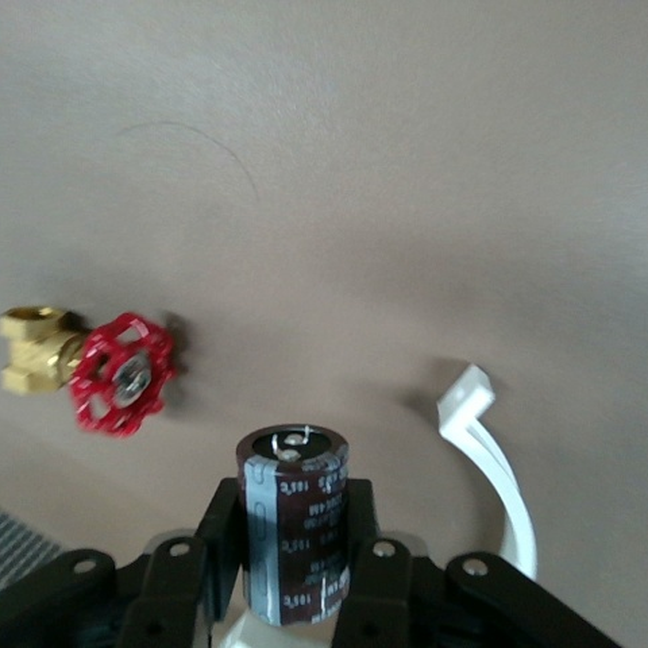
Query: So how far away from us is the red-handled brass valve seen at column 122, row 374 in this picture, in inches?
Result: It's 8.0 in away.
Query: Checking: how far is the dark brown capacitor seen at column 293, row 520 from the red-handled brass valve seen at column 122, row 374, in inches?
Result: Somewhere around 4.2 in.
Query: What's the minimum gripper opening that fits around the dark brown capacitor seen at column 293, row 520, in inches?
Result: About 1.0 in.
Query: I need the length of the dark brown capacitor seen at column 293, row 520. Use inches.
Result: That's around 2.0 in.
